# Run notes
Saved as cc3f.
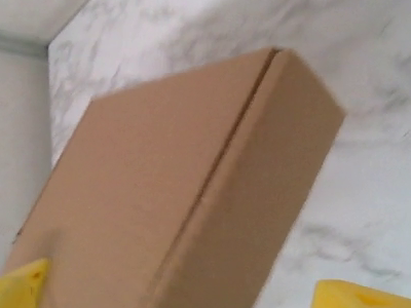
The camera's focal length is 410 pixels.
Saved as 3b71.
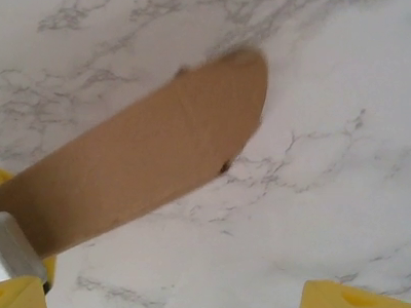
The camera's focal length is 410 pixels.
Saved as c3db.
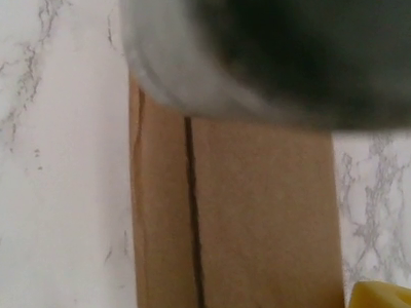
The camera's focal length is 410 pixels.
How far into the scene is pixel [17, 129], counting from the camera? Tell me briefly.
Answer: The camera is 227 millimetres from pixel [17, 129].
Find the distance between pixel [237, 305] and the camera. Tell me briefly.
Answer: About 88 millimetres from the camera.
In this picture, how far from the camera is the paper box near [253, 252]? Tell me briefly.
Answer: The depth is 88 millimetres.
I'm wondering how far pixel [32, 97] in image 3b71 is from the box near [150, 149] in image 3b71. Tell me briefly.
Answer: Around 275 millimetres, point to point.
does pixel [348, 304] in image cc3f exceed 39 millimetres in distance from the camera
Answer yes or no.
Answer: Yes.
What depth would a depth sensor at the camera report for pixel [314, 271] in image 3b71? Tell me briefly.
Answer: It's about 325 millimetres away.
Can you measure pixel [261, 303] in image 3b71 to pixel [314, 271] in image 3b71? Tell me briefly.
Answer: The distance is about 52 millimetres.
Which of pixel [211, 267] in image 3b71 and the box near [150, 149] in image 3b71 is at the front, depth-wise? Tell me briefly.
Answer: The box near [150, 149] in image 3b71 is closer to the camera.
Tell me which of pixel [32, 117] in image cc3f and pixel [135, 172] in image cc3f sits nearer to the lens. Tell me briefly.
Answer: Pretty sure it's pixel [135, 172] in image cc3f.
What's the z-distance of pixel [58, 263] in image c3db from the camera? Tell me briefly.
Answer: About 243 millimetres from the camera.
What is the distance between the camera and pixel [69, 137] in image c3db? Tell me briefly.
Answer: About 242 millimetres from the camera.
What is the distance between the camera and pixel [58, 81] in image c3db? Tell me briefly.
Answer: It's about 237 millimetres away.
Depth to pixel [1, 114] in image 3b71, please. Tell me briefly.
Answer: Pixel [1, 114] in image 3b71 sits about 438 millimetres away.
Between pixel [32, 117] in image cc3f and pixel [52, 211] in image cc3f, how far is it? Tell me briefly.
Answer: Straight line: 639 millimetres.
